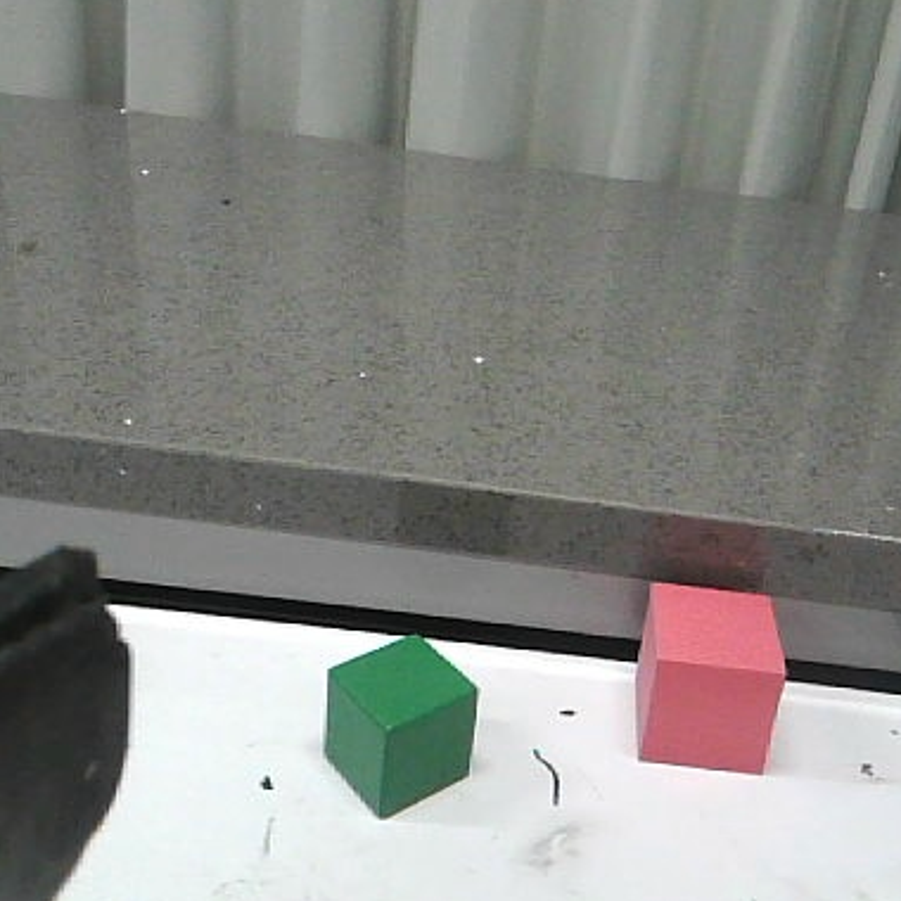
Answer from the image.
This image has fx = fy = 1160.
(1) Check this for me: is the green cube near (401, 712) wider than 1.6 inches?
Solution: yes
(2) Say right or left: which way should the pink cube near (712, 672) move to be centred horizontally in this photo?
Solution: left
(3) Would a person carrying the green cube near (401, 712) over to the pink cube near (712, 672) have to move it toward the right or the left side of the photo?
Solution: right
